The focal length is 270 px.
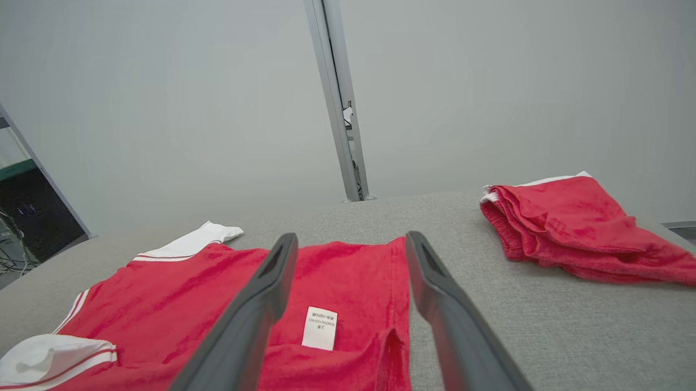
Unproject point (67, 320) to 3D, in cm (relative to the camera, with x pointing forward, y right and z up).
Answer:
(31.3, -34.7, -15.5)

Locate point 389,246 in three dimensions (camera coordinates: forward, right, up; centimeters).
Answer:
(30.4, 5.0, -5.9)

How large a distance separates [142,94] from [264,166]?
0.339 meters

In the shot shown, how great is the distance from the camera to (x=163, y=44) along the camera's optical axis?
57.2 centimetres

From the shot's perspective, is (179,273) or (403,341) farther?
(179,273)

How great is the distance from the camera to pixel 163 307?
0.970 ft

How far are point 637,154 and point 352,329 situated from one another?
793 millimetres

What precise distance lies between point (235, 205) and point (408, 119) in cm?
53.4

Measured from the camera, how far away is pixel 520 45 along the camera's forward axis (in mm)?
527

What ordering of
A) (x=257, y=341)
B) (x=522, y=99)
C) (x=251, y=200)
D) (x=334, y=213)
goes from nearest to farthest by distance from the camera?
1. (x=257, y=341)
2. (x=334, y=213)
3. (x=522, y=99)
4. (x=251, y=200)

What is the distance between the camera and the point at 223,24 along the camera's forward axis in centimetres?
55.0

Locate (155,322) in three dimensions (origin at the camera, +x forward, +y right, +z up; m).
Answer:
(0.277, -0.203, -0.135)

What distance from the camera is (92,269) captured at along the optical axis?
450mm

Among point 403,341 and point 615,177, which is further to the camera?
point 615,177

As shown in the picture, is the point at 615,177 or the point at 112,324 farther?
the point at 615,177

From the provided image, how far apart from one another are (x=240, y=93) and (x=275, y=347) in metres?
0.577

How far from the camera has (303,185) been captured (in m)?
0.727

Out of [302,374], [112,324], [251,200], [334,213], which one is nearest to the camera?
[302,374]

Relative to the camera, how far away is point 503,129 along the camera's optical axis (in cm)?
60.6

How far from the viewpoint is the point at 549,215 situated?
0.240 meters

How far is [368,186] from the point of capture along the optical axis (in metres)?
0.704

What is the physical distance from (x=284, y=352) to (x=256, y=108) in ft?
1.849

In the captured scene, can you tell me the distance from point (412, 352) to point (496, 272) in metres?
0.118
